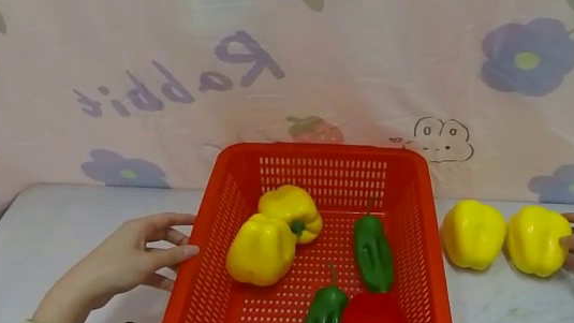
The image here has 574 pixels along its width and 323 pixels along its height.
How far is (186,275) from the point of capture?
20.02 inches

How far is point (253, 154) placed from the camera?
65.3 centimetres

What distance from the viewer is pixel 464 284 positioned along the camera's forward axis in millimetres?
596

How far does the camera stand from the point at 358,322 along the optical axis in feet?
1.610

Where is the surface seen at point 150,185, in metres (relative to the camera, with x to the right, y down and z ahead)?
(-0.199, 0.041, 0.763)

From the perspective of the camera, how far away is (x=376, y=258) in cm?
59.2

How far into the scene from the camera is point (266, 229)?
0.562 meters

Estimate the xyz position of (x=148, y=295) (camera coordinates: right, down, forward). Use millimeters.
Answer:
(-171, 186, 638)

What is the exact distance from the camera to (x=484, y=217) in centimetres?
59.9

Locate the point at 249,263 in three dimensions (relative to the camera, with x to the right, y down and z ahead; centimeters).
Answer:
(-4.1, 12.6, 55.9)

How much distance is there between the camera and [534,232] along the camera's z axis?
0.576m

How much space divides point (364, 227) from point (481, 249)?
0.476 feet

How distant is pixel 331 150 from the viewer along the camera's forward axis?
63.3cm

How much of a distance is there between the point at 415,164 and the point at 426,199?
6.5cm

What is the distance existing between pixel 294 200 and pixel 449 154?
8.32 inches
